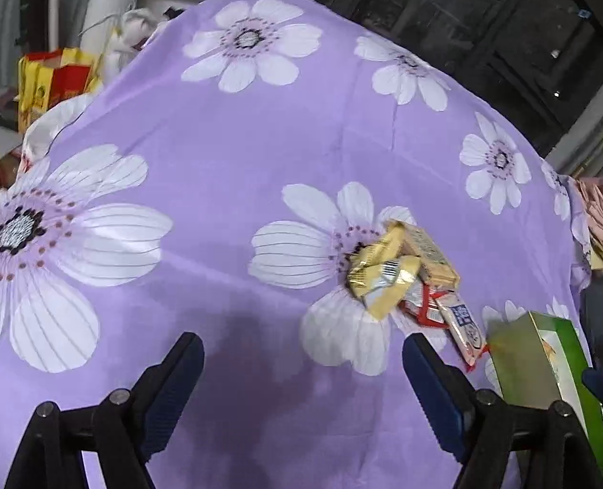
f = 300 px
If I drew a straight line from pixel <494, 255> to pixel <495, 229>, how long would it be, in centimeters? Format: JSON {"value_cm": 9.8}
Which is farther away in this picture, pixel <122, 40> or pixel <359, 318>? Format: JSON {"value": "pixel <122, 40>"}
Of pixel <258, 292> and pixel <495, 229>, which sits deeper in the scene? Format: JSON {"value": "pixel <495, 229>"}
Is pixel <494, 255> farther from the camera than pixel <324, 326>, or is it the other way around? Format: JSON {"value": "pixel <494, 255>"}
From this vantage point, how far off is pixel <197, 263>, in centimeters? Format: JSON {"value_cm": 20.6}
